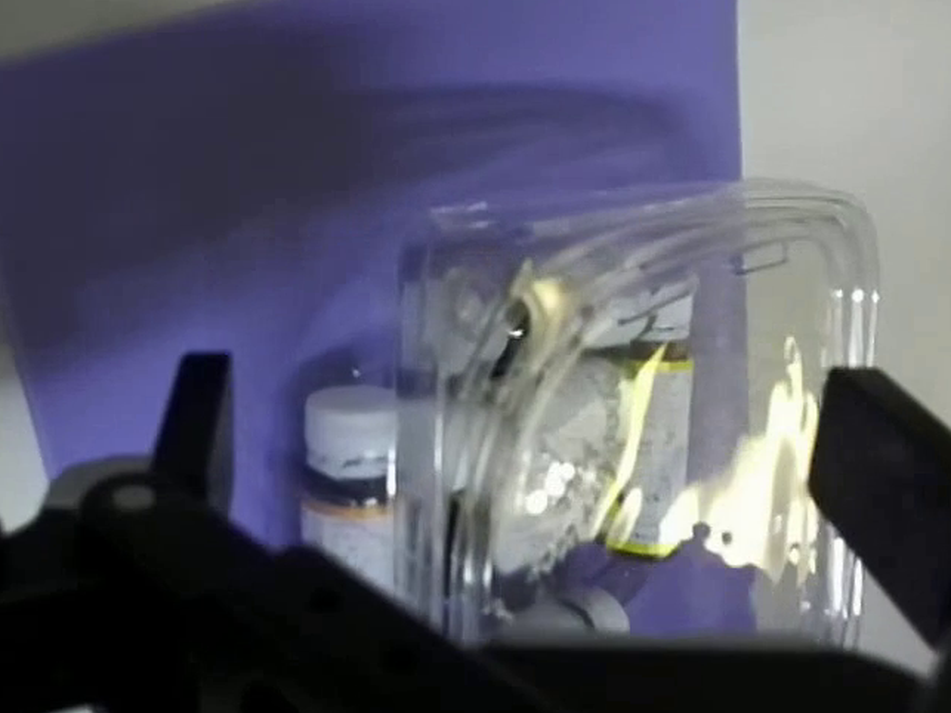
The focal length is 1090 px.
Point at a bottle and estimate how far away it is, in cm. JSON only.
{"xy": [352, 417], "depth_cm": 22.1}
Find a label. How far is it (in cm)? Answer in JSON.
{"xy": [345, 528], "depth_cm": 22.1}
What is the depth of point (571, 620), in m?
0.286
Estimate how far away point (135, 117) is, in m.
0.197
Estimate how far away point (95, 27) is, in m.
0.189
